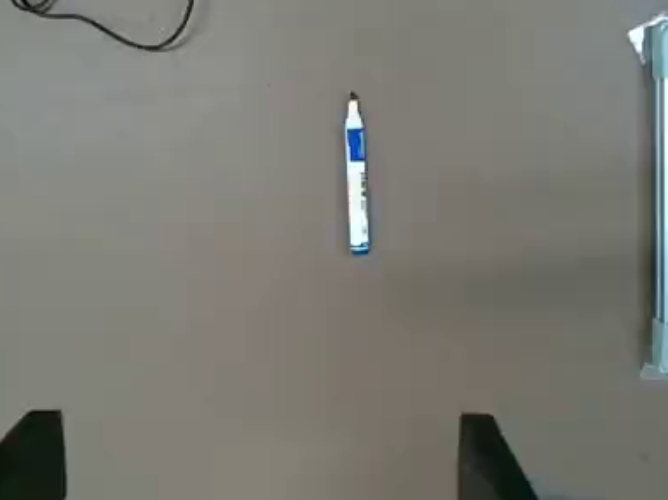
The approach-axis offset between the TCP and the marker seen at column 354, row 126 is 0.423 m.
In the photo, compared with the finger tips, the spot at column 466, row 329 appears higher.
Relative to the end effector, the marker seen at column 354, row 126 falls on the right.
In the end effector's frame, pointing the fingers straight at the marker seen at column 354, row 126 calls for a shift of 0.046 m right and 0.064 m up.
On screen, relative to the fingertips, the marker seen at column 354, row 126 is higher.
